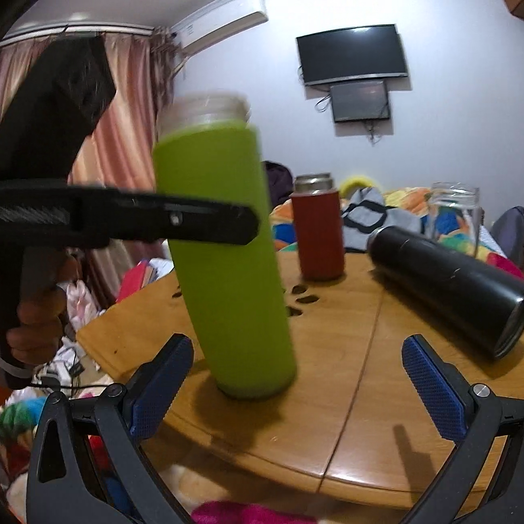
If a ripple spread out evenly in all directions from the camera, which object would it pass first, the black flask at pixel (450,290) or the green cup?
the green cup
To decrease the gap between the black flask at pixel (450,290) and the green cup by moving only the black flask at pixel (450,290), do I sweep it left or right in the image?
left
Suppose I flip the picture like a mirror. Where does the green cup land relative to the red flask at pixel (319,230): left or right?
right
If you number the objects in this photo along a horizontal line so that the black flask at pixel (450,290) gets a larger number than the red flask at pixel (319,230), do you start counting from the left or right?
left
